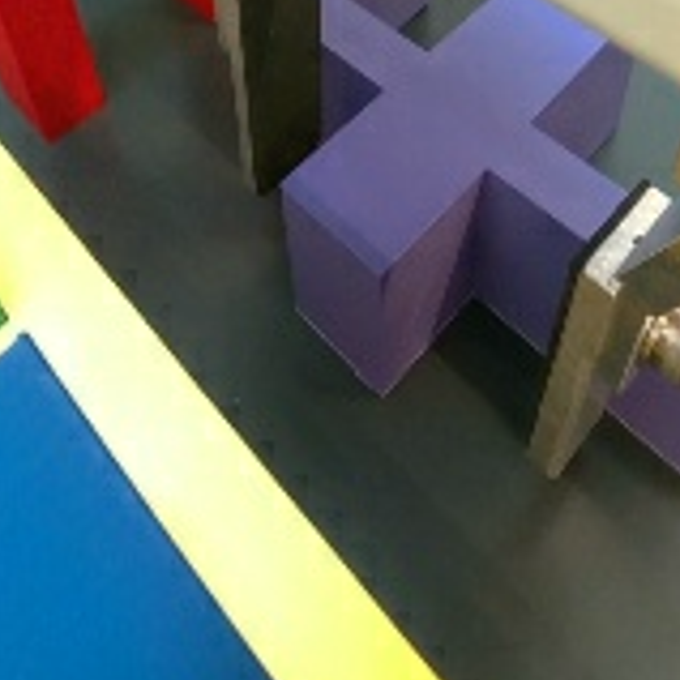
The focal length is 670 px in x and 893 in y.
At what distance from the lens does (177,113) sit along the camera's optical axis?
210 mm

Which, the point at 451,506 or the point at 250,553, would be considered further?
the point at 451,506

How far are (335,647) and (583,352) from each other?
6.6 cm

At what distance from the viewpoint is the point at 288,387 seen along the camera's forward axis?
157 millimetres

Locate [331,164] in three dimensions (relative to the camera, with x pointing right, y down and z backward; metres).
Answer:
(-0.002, -0.028, -0.148)

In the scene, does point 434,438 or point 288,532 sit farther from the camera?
point 434,438

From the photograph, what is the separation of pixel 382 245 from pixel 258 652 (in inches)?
3.00

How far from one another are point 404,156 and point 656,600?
86 millimetres

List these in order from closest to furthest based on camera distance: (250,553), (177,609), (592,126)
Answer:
(177,609), (250,553), (592,126)

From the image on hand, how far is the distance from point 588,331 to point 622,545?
1.59 inches

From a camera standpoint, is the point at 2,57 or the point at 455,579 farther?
the point at 2,57

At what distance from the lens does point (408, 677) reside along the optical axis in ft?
0.231

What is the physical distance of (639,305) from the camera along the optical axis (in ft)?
0.358

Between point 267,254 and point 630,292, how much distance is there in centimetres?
9.7

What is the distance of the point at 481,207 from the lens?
0.151 metres

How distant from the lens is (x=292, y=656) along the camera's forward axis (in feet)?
0.237

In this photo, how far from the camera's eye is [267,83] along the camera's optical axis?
0.533 feet

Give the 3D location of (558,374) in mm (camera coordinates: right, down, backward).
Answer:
(41, 5, -124)

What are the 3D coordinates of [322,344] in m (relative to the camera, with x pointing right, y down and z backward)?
(-0.004, 0.001, -0.163)

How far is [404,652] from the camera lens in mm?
72

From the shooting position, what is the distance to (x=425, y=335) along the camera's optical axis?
15.7 cm

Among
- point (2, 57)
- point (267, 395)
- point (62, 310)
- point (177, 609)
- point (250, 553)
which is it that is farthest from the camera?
point (2, 57)

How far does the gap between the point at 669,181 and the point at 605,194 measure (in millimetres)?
58
